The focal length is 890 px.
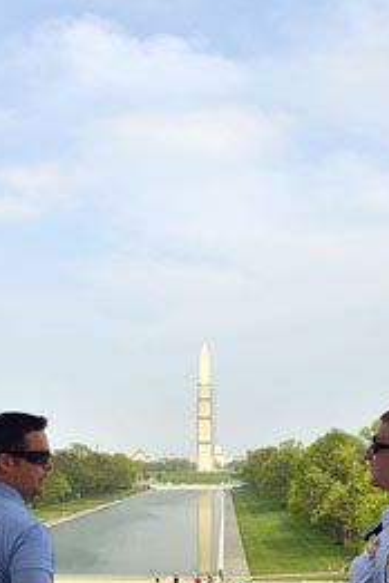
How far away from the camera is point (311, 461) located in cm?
5664

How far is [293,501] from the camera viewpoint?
5812cm

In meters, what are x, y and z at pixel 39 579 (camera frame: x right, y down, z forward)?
(-0.42, 0.77, 2.30)

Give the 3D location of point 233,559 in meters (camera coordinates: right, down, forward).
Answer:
(2.15, 14.67, 47.38)

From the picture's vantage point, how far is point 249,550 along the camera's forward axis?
51.8 metres

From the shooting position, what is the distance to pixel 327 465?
54.1 metres

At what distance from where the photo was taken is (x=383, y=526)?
7.92 ft

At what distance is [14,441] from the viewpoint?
8.35 ft

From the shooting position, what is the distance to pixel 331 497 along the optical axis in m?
47.9

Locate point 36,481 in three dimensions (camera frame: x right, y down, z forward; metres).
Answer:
(-0.46, 0.56, 2.56)

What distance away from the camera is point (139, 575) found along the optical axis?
129 ft

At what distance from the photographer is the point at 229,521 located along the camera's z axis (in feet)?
246
